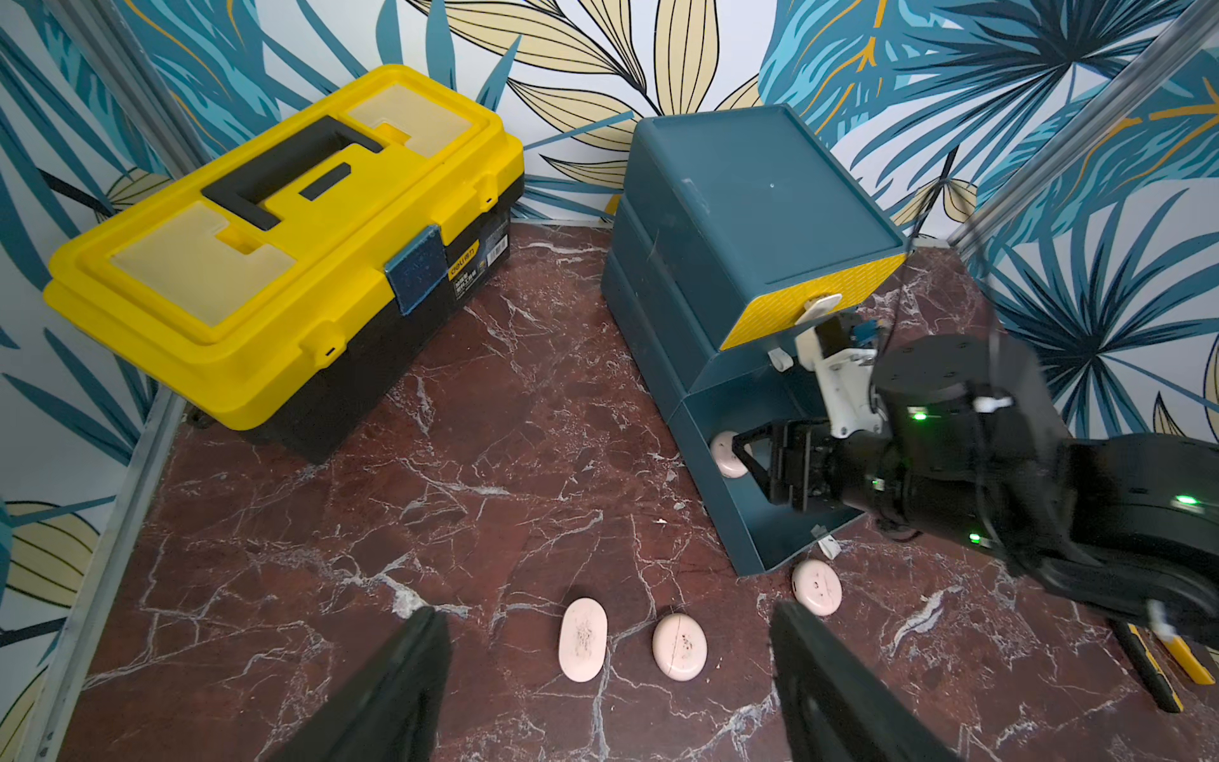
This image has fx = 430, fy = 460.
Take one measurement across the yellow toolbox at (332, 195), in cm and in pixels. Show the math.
Physical size ≈ 34.3 cm
Opposite edges: (166, 383), (434, 82)
Size in pixels = √((434 - 166)² + (383 - 82)²) = 403 px
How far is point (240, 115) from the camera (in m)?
0.48
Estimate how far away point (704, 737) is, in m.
0.37
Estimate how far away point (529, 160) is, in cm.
57.4
